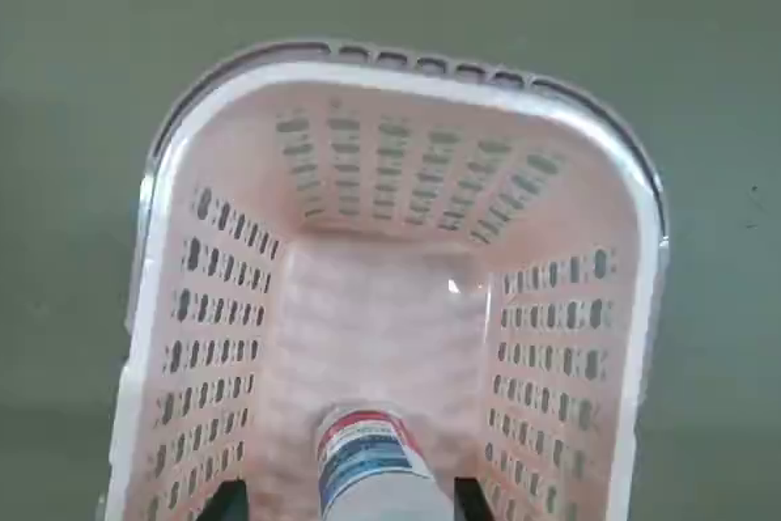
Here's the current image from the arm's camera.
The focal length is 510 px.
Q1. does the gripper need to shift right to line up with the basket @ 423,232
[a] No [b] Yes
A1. b

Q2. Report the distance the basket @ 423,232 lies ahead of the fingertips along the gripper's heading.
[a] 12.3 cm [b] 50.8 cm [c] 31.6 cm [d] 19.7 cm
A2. d

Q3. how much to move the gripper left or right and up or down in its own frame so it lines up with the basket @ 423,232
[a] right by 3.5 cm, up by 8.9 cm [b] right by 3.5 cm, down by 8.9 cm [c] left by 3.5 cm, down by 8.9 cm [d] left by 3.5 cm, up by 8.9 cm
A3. a

